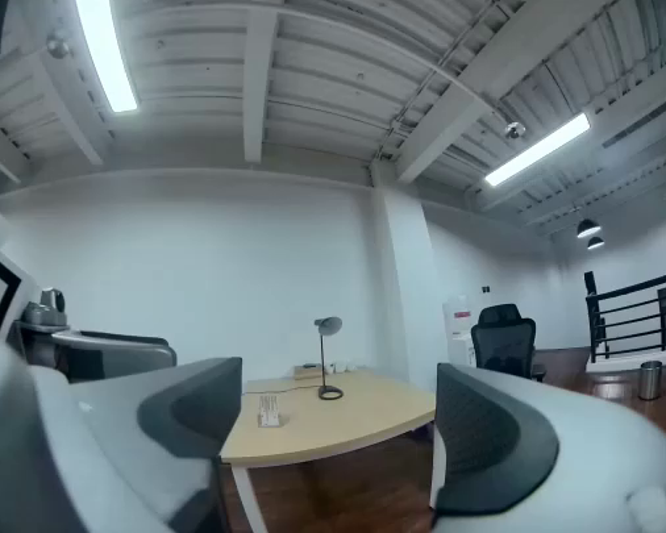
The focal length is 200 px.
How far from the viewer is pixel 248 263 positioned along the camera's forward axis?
158.9cm

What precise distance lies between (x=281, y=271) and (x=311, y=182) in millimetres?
980

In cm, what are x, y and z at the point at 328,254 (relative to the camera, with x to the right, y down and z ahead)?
(-4.3, -11.0, 184.3)

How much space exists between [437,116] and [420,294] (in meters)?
1.631

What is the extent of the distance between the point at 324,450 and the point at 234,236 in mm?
1618

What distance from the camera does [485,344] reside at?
1270 mm

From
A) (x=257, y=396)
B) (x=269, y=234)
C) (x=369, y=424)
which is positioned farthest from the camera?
(x=269, y=234)

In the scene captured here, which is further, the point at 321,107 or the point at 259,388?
the point at 321,107

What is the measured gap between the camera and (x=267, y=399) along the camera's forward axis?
741mm

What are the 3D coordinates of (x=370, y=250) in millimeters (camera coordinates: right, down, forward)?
(382, -161, 2004)

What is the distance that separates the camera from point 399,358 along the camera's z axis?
5.368ft

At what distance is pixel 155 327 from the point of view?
121.9cm

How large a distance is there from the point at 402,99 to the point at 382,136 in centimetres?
45.3

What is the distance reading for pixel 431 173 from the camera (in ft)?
7.891

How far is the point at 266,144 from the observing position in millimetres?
1842

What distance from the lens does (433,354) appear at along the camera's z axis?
1.628 m

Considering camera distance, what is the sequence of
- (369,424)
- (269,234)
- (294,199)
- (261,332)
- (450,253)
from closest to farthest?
(369,424), (261,332), (269,234), (294,199), (450,253)

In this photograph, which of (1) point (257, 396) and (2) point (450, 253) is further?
(2) point (450, 253)

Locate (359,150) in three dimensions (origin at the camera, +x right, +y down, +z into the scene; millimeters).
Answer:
(299, -1299, 2047)

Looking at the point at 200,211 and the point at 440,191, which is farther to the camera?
the point at 440,191

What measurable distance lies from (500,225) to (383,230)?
2878 mm

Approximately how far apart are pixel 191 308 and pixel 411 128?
259.2 cm

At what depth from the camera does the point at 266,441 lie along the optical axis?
0.564m
